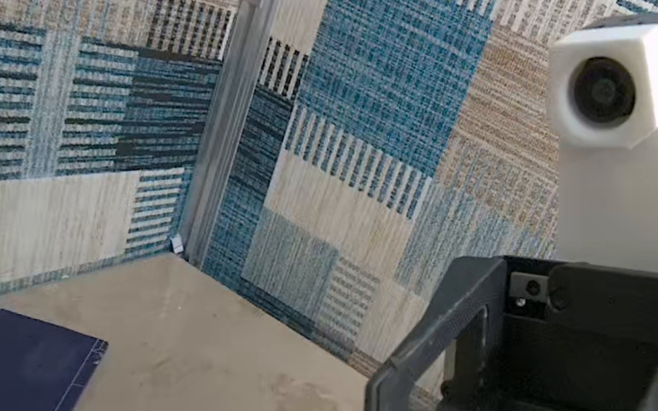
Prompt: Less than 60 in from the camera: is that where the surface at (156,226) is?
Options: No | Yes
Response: Yes

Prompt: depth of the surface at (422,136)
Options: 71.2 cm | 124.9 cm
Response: 71.2 cm

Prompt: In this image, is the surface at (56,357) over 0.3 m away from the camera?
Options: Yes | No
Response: Yes

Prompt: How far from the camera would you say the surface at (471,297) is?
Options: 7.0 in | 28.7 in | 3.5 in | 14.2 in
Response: 7.0 in

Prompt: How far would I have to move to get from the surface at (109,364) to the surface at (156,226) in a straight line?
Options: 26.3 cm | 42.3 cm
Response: 26.3 cm

